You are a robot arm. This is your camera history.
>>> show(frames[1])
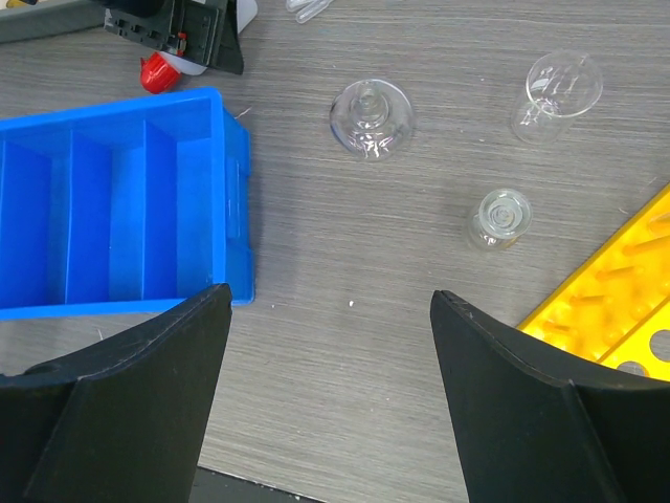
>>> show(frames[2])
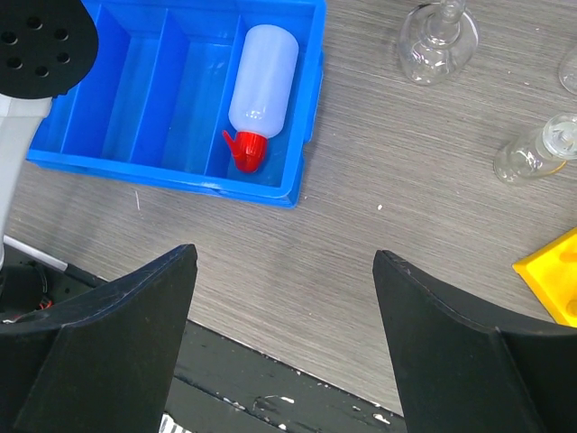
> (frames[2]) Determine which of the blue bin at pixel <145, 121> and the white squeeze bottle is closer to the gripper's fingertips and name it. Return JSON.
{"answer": "white squeeze bottle"}
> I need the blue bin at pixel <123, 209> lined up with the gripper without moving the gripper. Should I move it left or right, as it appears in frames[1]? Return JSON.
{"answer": "right"}
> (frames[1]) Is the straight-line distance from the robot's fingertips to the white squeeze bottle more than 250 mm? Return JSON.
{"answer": true}
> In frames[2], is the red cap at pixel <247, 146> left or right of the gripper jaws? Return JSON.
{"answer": "left"}
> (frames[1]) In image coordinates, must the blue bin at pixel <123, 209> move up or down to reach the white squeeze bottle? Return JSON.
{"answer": "up"}
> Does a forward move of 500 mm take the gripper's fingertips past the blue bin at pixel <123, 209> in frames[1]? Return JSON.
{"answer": true}
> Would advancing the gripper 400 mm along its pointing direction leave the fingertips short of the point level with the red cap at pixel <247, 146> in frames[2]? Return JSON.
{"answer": false}
